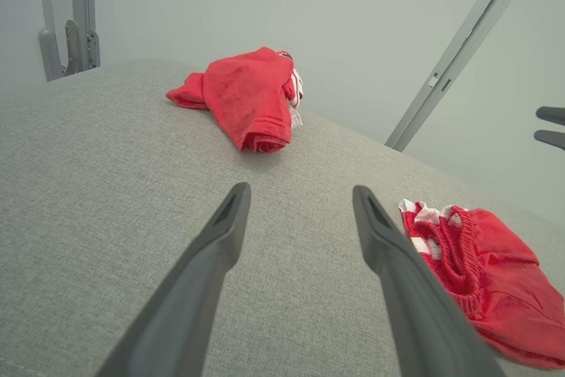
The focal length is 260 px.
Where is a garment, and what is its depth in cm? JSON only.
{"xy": [245, 89], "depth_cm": 28.0}
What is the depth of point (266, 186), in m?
0.26
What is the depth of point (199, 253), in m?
0.07
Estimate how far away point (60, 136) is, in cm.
22.0
